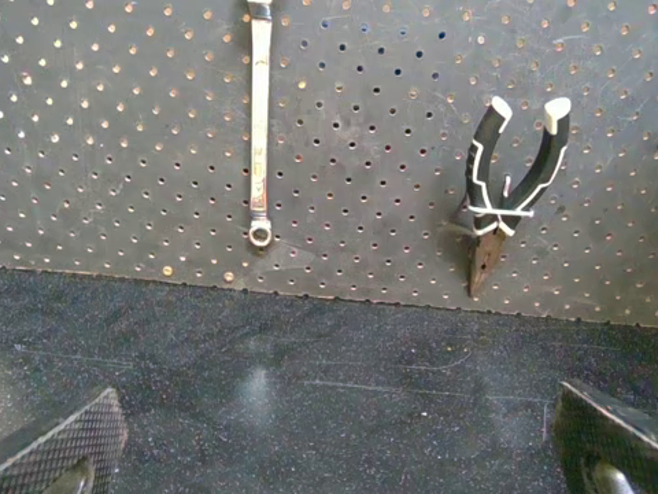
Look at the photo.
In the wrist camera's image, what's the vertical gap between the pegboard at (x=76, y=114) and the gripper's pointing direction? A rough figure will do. up: 18 mm
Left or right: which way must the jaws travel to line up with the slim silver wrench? left
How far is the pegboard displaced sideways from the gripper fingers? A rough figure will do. left: 198 mm
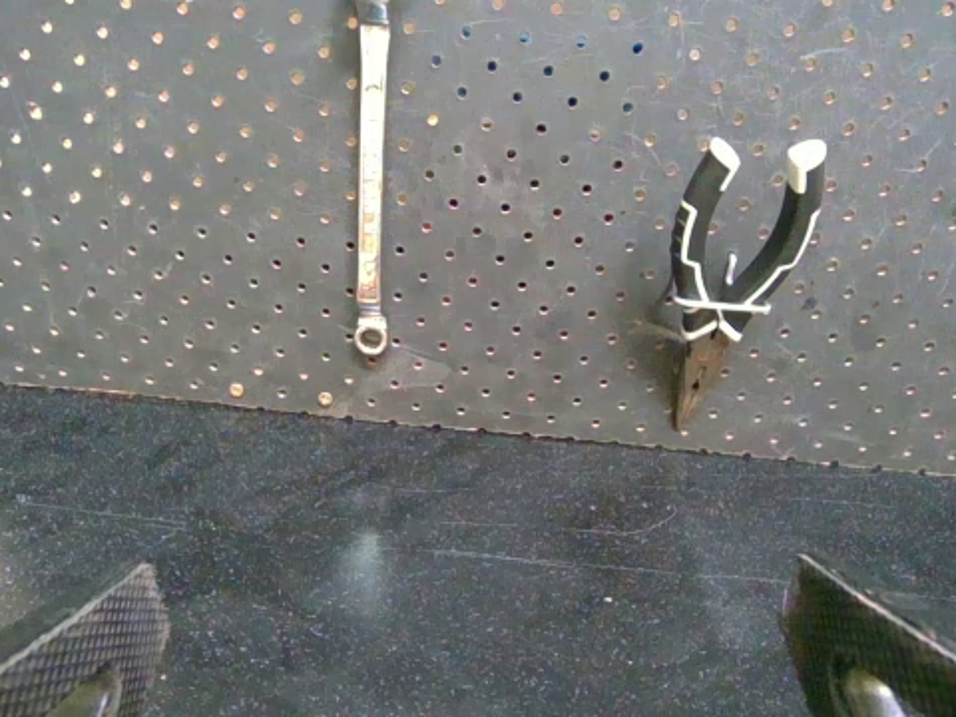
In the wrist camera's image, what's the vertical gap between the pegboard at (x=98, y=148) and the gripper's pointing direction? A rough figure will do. up: 26 mm
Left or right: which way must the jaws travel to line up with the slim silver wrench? left
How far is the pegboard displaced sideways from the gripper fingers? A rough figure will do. left: 195 mm
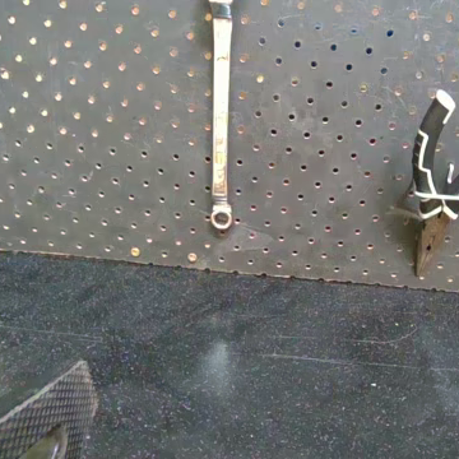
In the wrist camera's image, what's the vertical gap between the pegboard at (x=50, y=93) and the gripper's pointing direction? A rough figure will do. up: 27 mm
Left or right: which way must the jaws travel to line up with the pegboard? left
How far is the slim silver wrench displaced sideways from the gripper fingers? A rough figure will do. left: 70 mm
